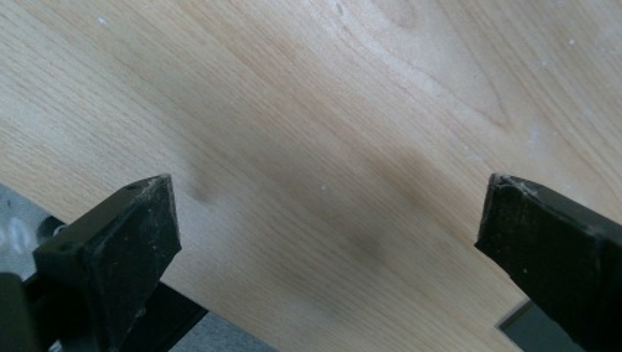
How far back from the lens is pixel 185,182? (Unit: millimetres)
Approximately 106 millimetres
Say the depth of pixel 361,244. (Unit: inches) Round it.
Approximately 5 inches
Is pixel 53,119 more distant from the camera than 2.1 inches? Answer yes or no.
Yes
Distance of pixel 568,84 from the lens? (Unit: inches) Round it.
Approximately 4 inches
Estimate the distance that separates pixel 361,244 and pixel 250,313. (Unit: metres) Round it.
Approximately 0.05 metres
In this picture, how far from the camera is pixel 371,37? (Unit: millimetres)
Approximately 100 millimetres
